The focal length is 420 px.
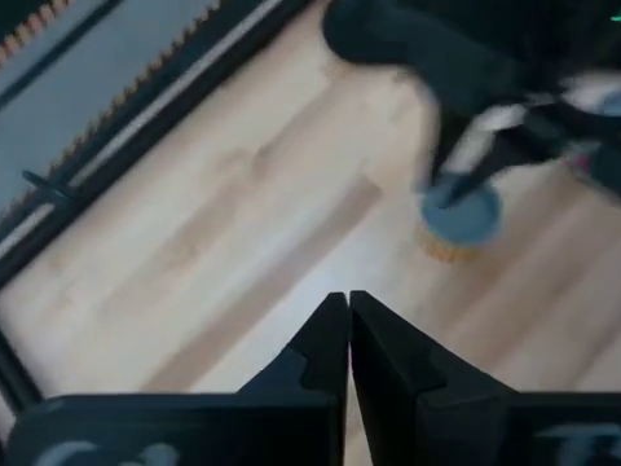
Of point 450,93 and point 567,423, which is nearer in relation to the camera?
point 567,423

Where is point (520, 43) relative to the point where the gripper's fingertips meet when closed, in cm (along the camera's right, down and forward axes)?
(7.6, -9.7, 6.0)

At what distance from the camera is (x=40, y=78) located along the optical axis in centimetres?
175.0

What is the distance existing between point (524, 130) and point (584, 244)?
0.20 meters

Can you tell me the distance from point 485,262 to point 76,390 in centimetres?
40.8

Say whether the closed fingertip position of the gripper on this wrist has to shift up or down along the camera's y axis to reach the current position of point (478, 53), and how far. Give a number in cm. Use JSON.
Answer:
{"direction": "up", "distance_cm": 9.5}

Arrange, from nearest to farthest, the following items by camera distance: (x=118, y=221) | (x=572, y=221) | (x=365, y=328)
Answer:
(x=365, y=328) → (x=572, y=221) → (x=118, y=221)

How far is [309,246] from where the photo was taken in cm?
40.8

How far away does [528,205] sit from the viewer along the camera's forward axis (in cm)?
38.5

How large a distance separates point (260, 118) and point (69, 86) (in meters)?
1.64

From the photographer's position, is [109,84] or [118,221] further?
[109,84]

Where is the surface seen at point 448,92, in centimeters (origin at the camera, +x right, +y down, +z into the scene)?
(7.8, -8.0, 23.8)

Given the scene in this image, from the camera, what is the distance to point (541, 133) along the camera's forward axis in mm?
225

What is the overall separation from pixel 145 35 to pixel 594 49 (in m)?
1.87

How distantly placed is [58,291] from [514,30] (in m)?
0.46

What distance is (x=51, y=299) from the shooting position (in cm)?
43.6

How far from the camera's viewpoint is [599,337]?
0.34 m

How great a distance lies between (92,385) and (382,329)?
1.361ft

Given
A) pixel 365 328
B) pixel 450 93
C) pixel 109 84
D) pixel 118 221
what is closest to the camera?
pixel 365 328

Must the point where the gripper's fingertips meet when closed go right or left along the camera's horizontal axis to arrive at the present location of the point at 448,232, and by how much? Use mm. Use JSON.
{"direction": "right", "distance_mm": 99}

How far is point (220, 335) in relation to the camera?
0.40 metres

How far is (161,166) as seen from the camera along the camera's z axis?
46.2 cm

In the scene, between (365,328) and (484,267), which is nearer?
(365,328)

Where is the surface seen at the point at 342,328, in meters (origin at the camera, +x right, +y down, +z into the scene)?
(0.006, 0.018, 0.081)

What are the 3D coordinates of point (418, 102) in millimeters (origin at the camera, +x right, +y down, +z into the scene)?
(111, -134, 434)

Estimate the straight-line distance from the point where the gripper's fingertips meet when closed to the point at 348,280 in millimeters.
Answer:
286

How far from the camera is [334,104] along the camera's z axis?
450mm
